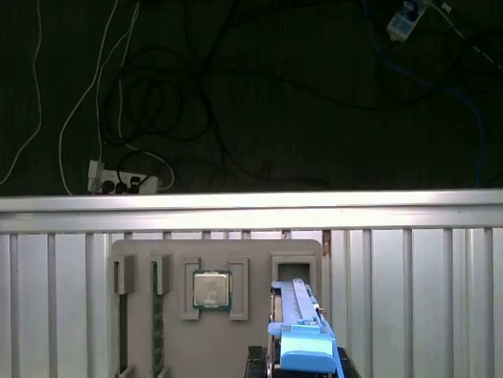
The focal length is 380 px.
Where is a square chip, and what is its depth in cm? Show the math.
Location: (211, 290)
Edge pixels: (212, 271), (212, 310)
Apparent span = 310 - 271 = 39 px
Actual span: about 3.7 cm
Depth = focal length * actual span / apparent span = 380 * 3.7 / 39 = 36.1 cm
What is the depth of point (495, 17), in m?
1.19
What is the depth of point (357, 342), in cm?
37.3
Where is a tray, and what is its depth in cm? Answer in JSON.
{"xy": [162, 318], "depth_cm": 36.4}
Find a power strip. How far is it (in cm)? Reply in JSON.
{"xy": [124, 180], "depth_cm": 121.7}
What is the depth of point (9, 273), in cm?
38.0
